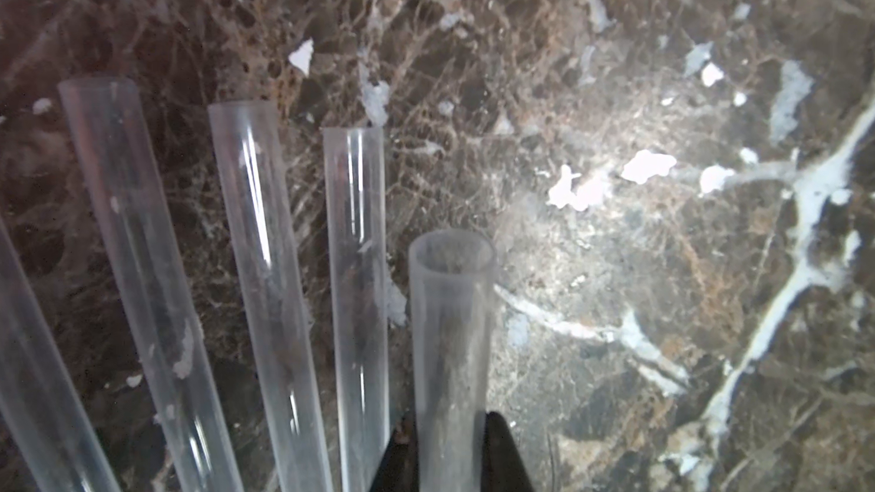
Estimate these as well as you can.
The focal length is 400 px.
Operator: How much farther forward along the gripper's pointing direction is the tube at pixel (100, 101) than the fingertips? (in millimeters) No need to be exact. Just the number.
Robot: 44
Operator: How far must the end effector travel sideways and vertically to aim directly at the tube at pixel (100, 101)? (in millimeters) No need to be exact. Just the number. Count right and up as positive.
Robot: (-92, +64)
